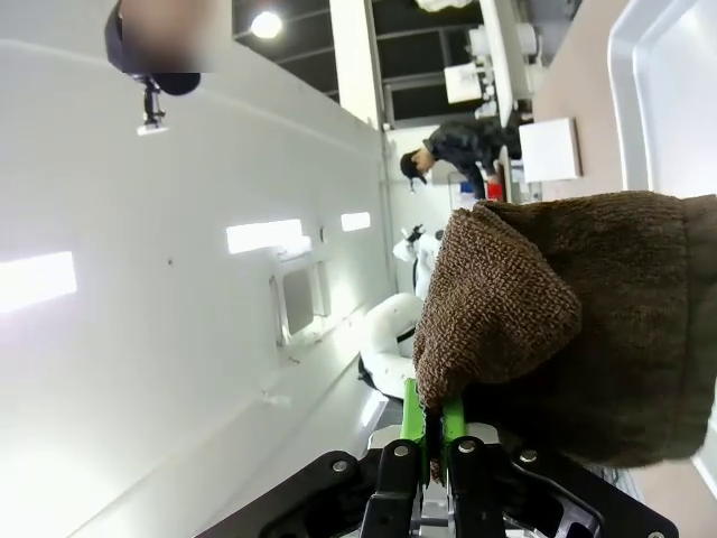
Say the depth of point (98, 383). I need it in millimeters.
It's 1550 millimeters away.
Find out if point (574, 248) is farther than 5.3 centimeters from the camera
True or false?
true
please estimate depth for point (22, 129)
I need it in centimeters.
Maybe 118.0 centimeters.
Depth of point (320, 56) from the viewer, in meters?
Approximately 5.361 meters.
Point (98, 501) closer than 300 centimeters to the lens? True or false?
true
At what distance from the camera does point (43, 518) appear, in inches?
Approximately 43.9 inches.
